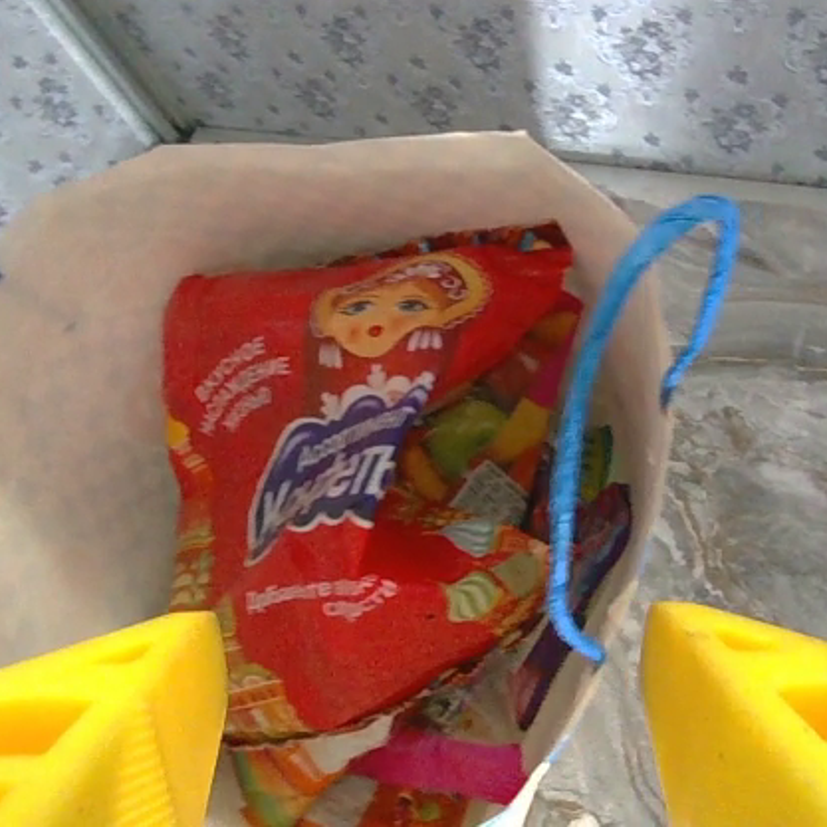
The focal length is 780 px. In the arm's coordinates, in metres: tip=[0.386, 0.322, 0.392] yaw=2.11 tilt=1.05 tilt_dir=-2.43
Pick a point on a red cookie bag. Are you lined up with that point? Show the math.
Red cookie bag: at (324, 490)
Spot straight below the gripper: (653, 801)
Error right in the picture: about -0.076 m
Error up in the picture: about 0.082 m
Picture right, in the arm's axes = (cos(yaw), sin(yaw)) = (cos(2.11), sin(2.11)) = (-0.513, 0.858)
Picture up, in the arm's axes = (-sin(yaw), cos(yaw)) = (-0.858, -0.513)
Move = error right * picture right + error up * picture up = -0.076 * (-0.513, 0.858) + 0.082 * (-0.858, -0.513) = (-0.031, -0.107) m
Target = tip + move = (0.386, 0.322) + (-0.031, -0.107) = (0.355, 0.215) m
Length of the move = sqrt((-0.031)^2 + (-0.107)^2) = 0.111 m
Lined up (within 0.02 m)? 0.111 >= 0.02, so no
